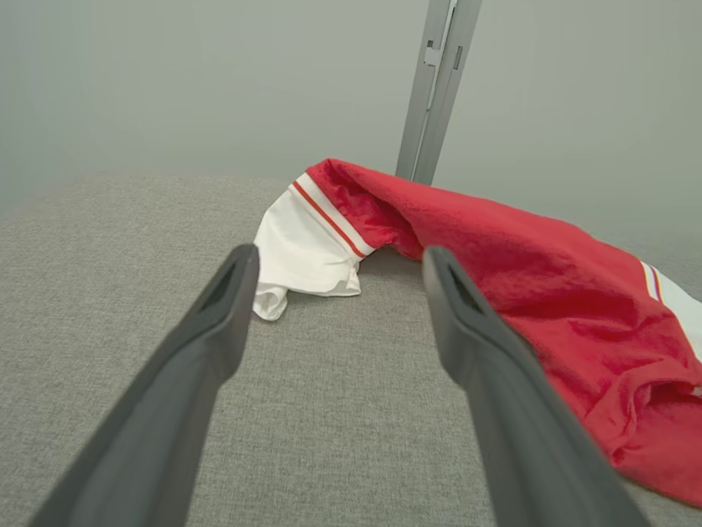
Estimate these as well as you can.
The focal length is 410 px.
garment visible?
yes
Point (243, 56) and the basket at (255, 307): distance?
no basket in this image
